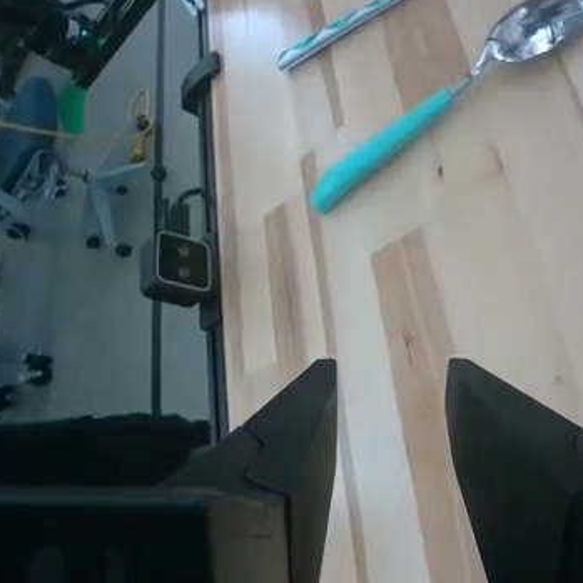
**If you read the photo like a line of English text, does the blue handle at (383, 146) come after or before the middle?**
after

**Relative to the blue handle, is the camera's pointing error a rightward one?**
no

